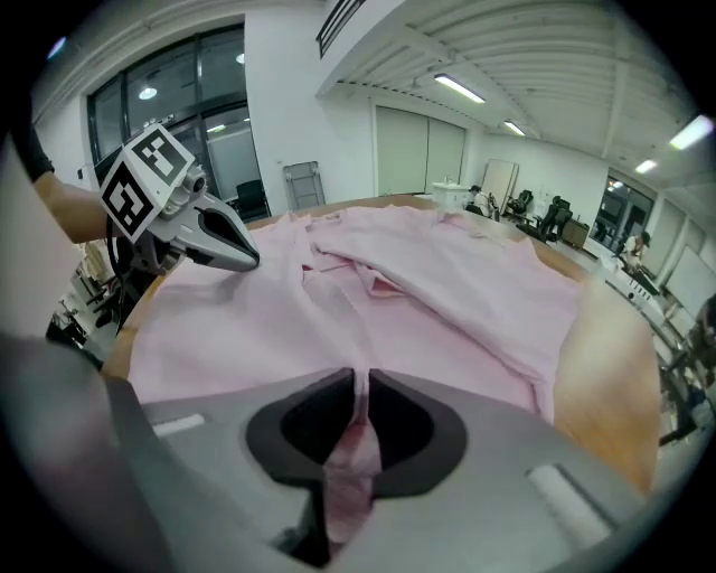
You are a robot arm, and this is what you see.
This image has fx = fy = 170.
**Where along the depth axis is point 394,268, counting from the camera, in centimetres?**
19.3

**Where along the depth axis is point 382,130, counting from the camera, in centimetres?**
291.8

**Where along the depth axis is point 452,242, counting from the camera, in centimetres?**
28.1

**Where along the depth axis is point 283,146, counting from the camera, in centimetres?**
233.5

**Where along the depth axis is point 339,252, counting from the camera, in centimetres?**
24.4

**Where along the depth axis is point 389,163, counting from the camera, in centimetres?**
347.0

